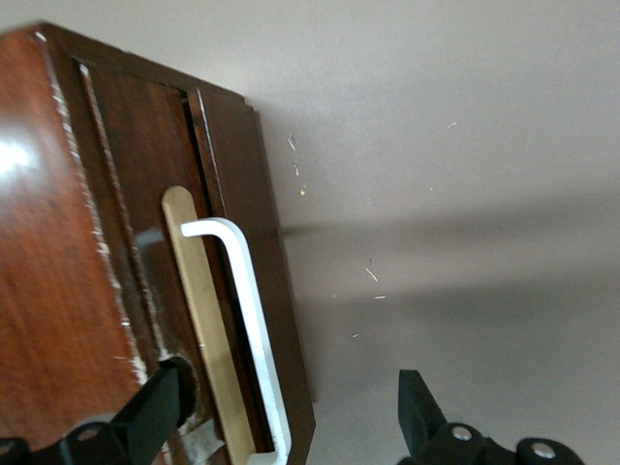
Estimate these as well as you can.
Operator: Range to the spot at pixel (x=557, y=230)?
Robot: around 12.5in
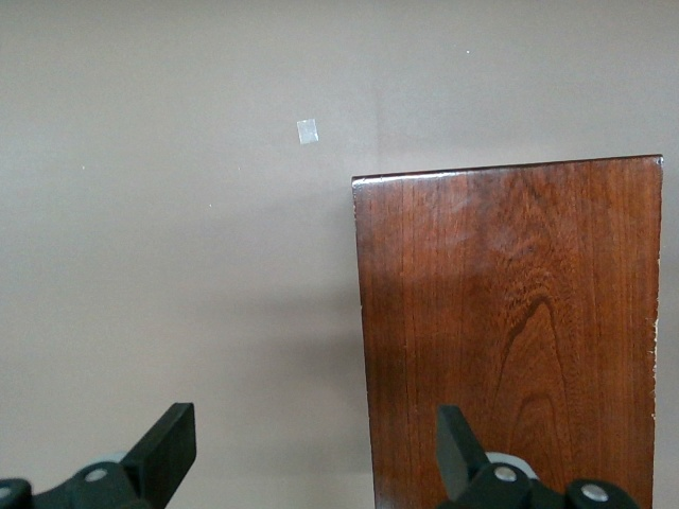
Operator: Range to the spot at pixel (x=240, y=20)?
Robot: around 20.6in
